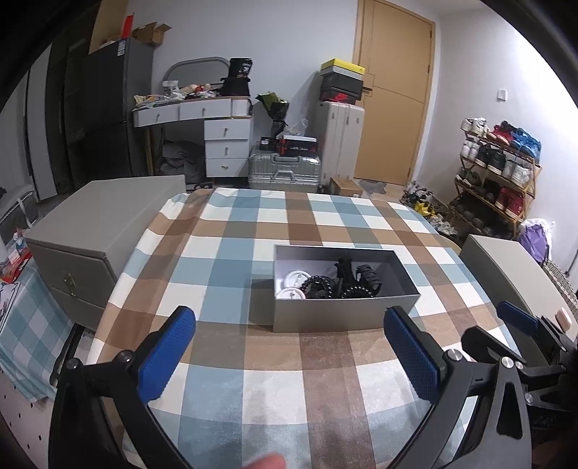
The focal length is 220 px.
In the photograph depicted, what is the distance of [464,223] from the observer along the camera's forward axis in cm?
130.5

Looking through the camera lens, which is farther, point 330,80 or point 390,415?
point 330,80

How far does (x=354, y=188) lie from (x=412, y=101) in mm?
1384

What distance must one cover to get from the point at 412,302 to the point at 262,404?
213 millimetres

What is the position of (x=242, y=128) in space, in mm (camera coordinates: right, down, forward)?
(-343, -861, 1430)

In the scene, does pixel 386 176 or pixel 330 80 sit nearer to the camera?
pixel 330 80

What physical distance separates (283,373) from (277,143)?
1.500 meters

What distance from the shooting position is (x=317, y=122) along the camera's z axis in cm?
163.5

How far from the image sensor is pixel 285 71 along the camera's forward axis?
1517 millimetres

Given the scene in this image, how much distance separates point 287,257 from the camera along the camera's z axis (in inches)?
12.23

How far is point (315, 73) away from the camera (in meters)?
1.543

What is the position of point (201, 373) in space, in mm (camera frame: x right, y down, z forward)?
(-96, 140, 201)

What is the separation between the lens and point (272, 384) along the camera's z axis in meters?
0.203

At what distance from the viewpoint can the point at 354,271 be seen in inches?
12.86

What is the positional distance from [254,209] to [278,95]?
1.705 m

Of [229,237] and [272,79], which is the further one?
[272,79]

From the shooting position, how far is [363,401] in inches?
7.46

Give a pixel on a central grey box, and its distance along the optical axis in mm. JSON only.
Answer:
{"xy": [343, 318], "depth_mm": 249}
